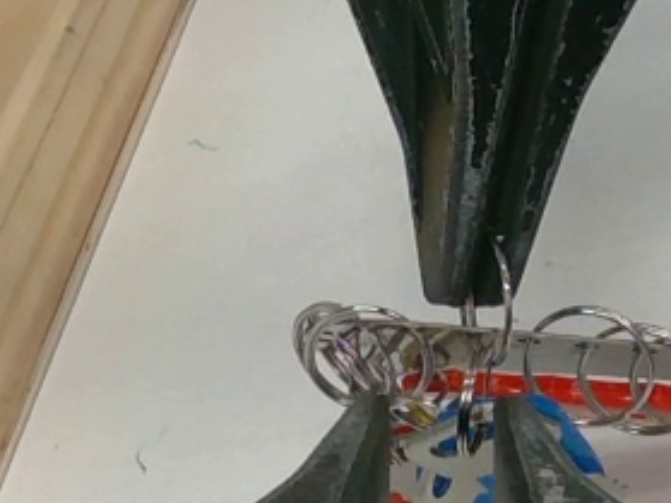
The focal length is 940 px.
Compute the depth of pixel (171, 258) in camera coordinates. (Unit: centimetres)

Roughly 36.6 cm

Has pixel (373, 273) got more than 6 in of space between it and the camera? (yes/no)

Yes

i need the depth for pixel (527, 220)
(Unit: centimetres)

Roughly 14.2 cm

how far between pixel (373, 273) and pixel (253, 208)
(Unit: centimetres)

Roughly 6.7 cm

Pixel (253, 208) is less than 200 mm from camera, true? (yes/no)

No

